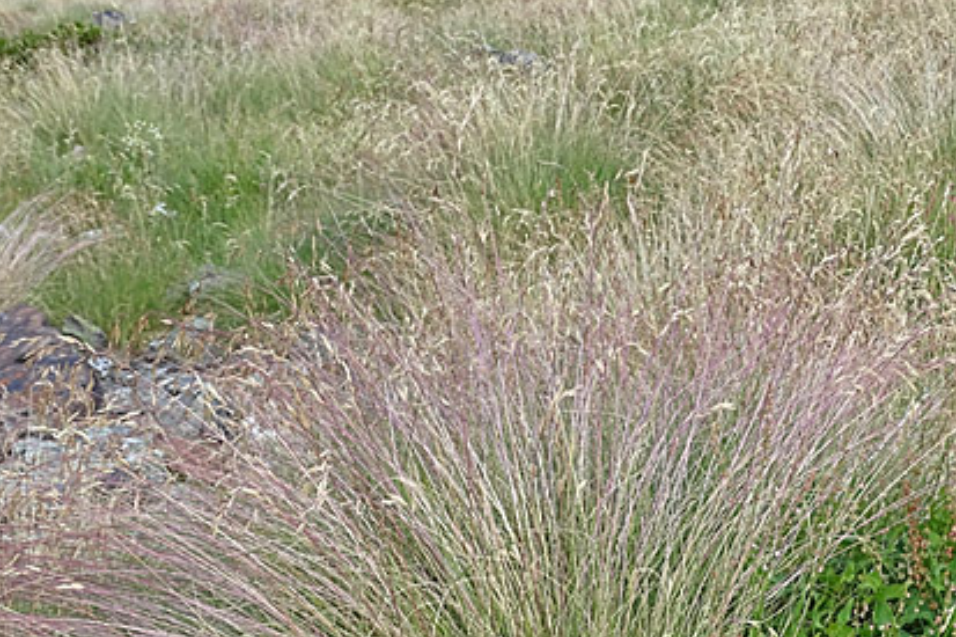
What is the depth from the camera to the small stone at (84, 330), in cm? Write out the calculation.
Opposite edges: (61, 320), (109, 346)
True span parallel to the image plane ≈ 23.2 cm
Apparent span = sqrt((109 - 61)^2 + (346 - 320)^2) = 55 px
Focal length ≈ 1060 px
Distance from the camera = focal length * true span / apparent span = 1060 * 23.2 / 55 = 447.1 cm
